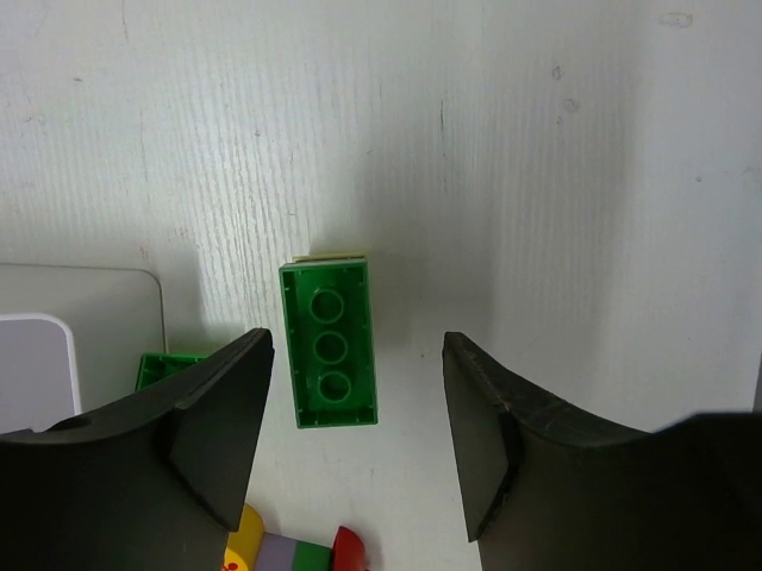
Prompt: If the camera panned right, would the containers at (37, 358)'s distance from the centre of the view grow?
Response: yes

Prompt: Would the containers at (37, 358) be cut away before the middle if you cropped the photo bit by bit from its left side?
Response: yes

